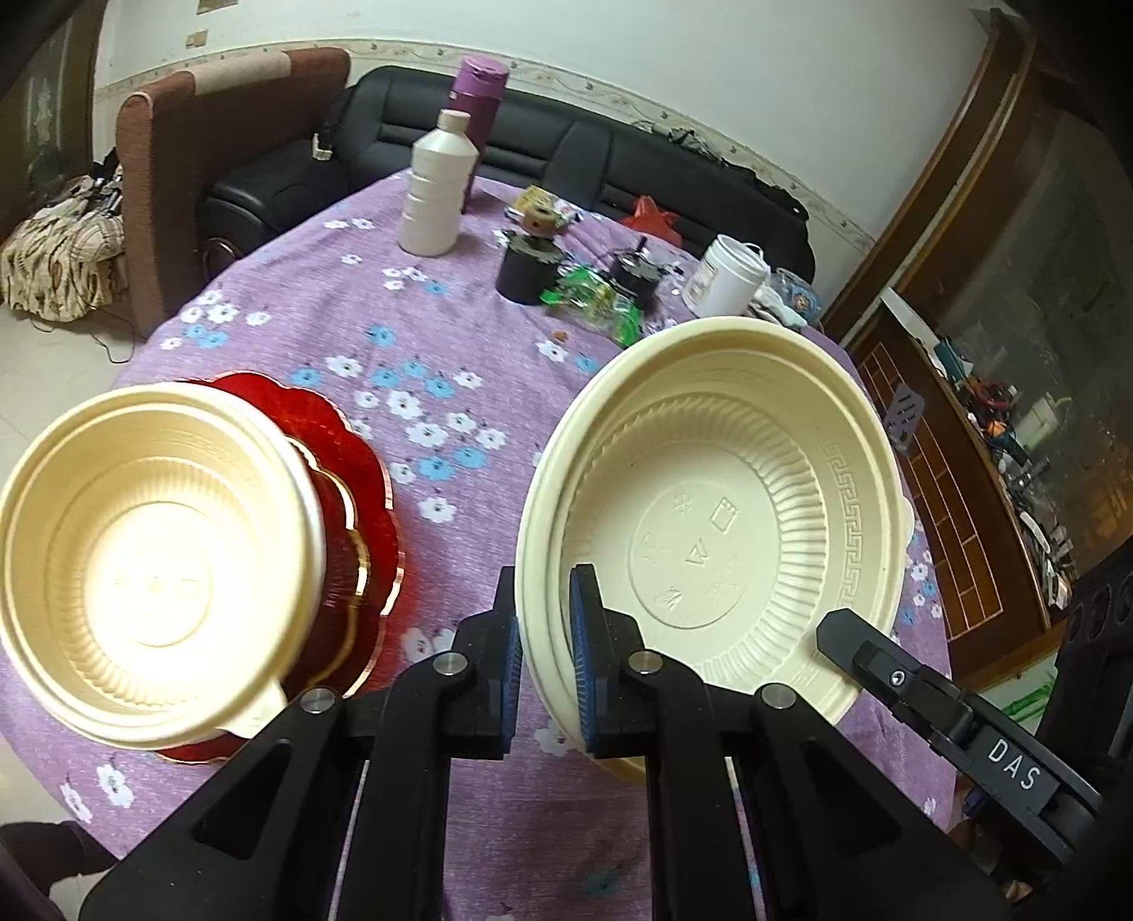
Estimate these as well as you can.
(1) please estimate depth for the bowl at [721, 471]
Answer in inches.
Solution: 6.1 in or so.
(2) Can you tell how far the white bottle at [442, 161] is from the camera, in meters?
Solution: I'd say 0.339 m.
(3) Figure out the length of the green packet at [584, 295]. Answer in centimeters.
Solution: Somewhere around 9.8 cm.
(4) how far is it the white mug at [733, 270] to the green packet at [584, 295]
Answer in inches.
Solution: ~8.4 in
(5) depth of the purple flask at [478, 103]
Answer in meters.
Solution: I'd estimate 0.388 m.
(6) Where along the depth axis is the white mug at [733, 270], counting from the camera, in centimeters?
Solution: Roughly 47.0 cm.
